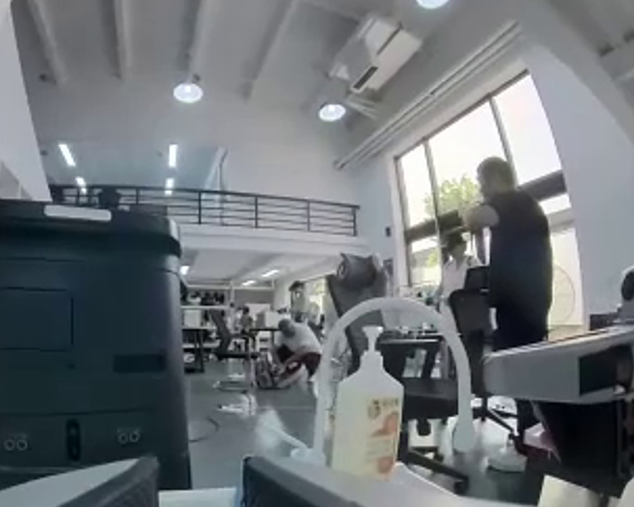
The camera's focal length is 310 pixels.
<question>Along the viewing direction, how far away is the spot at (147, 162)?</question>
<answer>546 centimeters</answer>
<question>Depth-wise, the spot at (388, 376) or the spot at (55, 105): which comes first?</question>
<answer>the spot at (388, 376)</answer>
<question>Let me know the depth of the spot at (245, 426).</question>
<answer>215 centimeters</answer>
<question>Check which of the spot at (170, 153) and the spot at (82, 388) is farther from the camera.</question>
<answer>the spot at (170, 153)</answer>
